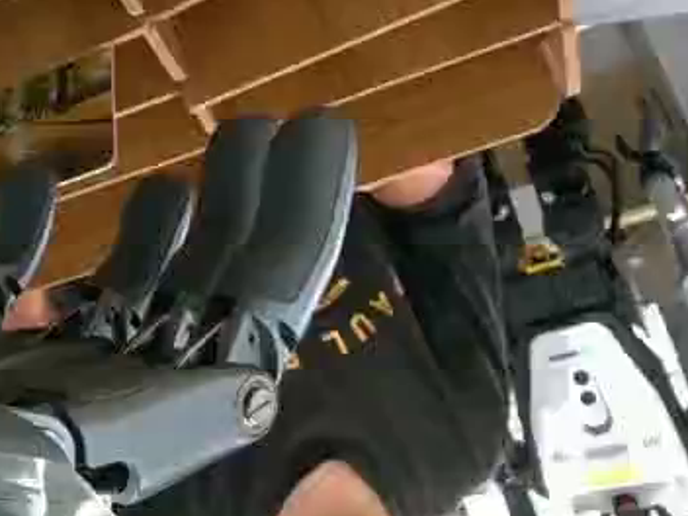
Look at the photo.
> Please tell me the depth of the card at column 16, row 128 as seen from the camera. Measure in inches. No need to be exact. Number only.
8
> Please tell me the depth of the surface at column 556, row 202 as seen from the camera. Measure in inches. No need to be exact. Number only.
74
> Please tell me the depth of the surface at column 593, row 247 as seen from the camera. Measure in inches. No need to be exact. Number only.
74
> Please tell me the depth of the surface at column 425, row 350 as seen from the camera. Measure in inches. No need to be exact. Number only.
34
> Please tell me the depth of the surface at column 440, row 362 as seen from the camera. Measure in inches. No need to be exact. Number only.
35
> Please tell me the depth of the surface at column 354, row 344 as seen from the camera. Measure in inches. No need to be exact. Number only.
32
